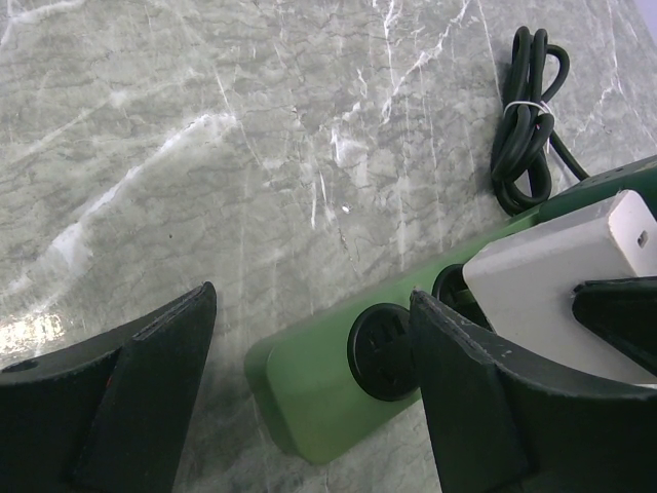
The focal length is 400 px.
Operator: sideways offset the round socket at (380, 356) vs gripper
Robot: Roughly 2.6 cm right.
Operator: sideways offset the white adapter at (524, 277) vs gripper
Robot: Roughly 7.3 cm right.
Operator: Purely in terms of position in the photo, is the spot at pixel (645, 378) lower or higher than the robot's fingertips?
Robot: The spot at pixel (645, 378) is lower in the photo.
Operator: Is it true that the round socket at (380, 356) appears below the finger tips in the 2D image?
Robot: Yes.
